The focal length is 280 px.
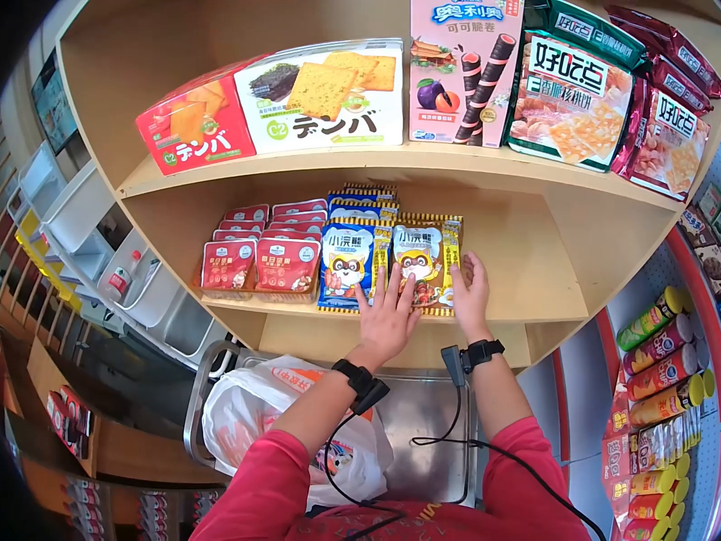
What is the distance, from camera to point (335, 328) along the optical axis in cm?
75.4

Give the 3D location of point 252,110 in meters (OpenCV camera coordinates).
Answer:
(-0.103, -0.144, 0.210)

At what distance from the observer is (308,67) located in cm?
17.7

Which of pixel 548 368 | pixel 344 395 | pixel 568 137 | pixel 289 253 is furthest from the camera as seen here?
pixel 548 368

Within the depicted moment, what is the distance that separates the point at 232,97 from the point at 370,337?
380mm

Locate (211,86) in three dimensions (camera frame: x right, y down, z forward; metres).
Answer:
(-0.143, -0.167, 0.186)

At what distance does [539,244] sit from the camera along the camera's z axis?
0.534 metres

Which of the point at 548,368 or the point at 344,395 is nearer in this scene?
the point at 344,395

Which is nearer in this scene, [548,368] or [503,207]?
[503,207]

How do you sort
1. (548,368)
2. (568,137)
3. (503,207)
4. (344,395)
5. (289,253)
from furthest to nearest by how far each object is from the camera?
(548,368), (503,207), (289,253), (344,395), (568,137)

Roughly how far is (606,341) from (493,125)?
0.688m

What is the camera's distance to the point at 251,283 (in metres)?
0.501

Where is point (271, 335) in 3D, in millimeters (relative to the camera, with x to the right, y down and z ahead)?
(-279, 198, 813)

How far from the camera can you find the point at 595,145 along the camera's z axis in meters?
0.174

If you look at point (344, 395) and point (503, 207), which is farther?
point (503, 207)

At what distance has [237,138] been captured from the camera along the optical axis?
0.234 meters

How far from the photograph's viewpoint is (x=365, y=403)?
399mm

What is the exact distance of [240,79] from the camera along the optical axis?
184 mm

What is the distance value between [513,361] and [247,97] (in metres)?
0.856

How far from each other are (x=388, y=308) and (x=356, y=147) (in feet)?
0.896

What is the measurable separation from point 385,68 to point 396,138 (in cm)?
6.7

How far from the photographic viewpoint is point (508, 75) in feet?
0.514

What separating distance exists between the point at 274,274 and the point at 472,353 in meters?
0.374
